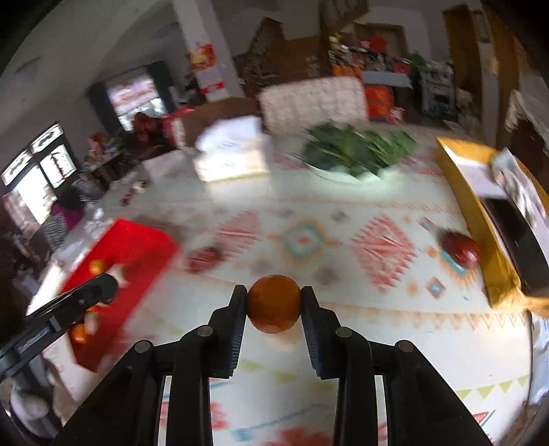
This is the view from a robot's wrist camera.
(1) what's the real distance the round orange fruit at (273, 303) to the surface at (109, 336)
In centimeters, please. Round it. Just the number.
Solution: 24
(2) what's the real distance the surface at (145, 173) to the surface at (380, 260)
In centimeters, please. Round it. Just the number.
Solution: 81
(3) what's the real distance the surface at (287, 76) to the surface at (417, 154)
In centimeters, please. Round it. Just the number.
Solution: 355
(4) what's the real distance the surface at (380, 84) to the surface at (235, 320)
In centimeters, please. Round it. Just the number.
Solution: 278
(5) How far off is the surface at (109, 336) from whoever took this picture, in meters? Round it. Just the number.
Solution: 0.19
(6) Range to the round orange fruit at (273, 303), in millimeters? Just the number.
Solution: 110
